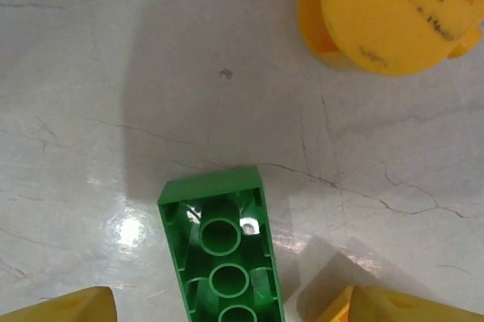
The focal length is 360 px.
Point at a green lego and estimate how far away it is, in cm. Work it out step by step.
Position in the image: (213, 213)
Endpoints: (177, 276), (274, 259)
Apparent span = √((274 - 177)² + (276 - 259)²) = 98 px
Real span ≈ 3.1 cm
Depth = focal length × real span / apparent span = 360 × 3.1 / 98 = 11.4 cm
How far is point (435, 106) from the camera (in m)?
0.121
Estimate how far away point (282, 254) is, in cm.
13.7
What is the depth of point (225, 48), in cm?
11.5
